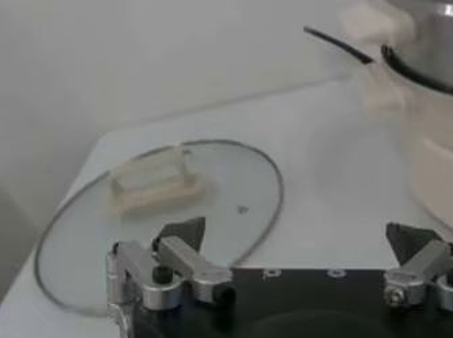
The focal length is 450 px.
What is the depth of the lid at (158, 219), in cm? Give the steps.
Real size ≈ 27.8 cm
Edge pixels: (34, 269), (280, 172)
Apparent size = √((280 - 34)² + (269 - 172)²) = 264 px
Depth = focal length · real size / apparent size = 450 · 27.8 / 264 = 47.4 cm
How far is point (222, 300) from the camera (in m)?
0.15
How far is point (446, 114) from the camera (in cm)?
32.6
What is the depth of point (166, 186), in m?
0.48
